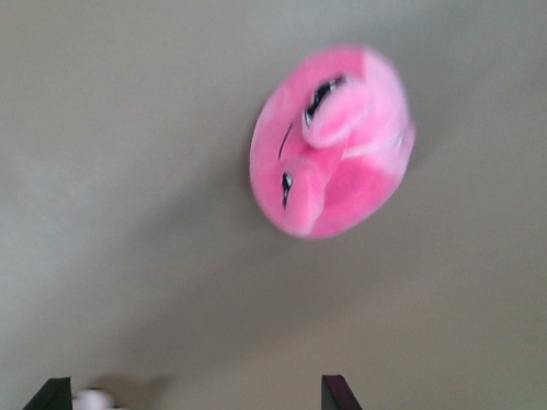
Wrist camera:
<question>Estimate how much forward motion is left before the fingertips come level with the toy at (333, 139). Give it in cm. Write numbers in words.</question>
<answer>Eighteen centimetres.</answer>
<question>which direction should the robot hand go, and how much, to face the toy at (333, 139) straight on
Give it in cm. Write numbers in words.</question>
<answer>Right: ten centimetres and up: eleven centimetres.</answer>
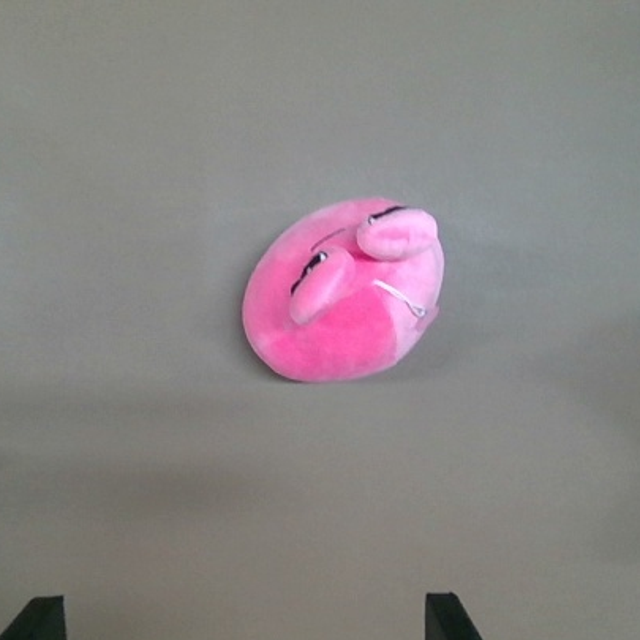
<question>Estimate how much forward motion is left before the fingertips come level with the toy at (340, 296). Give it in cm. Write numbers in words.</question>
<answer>Thirty-three centimetres.</answer>
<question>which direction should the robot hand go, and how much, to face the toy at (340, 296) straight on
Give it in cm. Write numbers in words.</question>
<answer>Right: six centimetres and up: nine centimetres.</answer>
